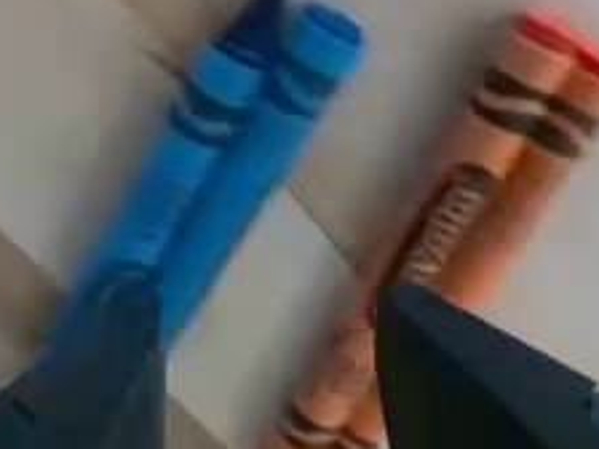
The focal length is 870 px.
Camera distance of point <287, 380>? 14.3 centimeters
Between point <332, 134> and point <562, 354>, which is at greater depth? Point <562, 354>
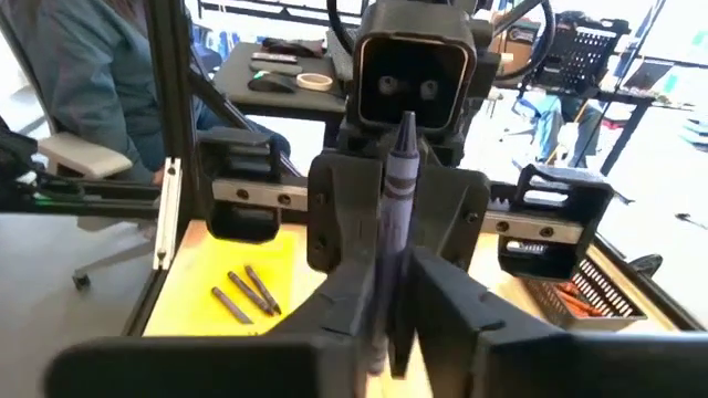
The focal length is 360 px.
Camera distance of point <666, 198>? 302.5 centimeters
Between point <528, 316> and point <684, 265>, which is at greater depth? Point <684, 265>
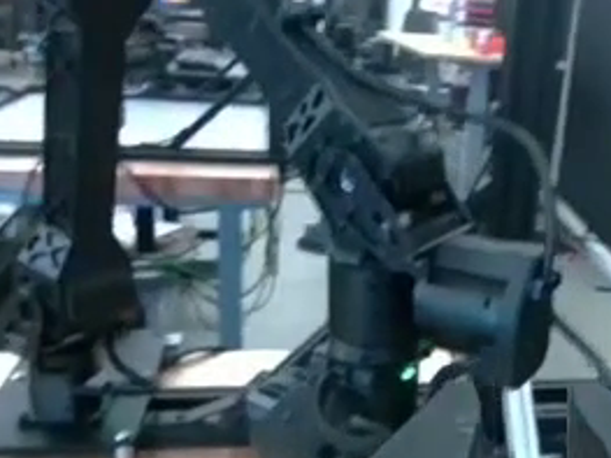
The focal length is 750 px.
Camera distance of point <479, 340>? 38.6 centimeters
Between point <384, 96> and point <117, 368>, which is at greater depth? Point <117, 368>
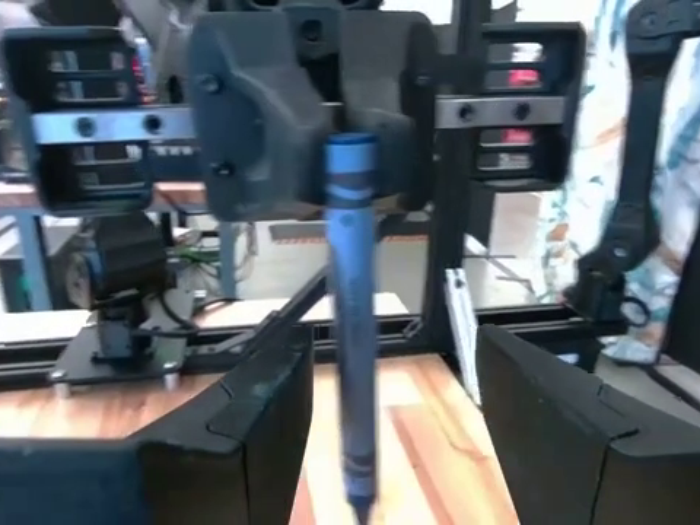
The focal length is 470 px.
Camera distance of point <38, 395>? 48.1 centimeters
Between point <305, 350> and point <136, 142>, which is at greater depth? Point <136, 142>
